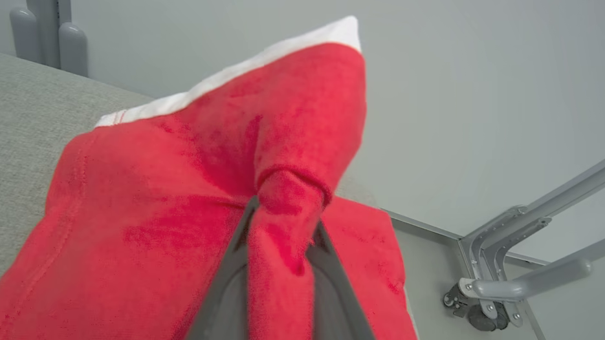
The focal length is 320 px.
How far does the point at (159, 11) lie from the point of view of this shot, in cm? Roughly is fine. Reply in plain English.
Along the camera's viewing axis, the point at (159, 11) is 47cm out.
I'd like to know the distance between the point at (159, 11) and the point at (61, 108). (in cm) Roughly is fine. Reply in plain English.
The vector from the point at (159, 11) to the point at (61, 108) has a length of 32cm.
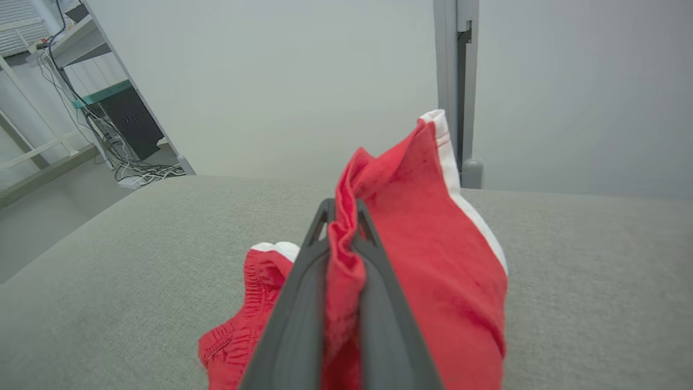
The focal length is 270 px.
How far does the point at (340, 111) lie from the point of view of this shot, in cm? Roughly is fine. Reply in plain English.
Along the camera's viewing axis, the point at (340, 111) is 64cm out.
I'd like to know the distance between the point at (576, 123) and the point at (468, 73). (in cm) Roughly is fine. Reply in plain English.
The vector from the point at (576, 123) to the point at (468, 73) has a length of 20cm.
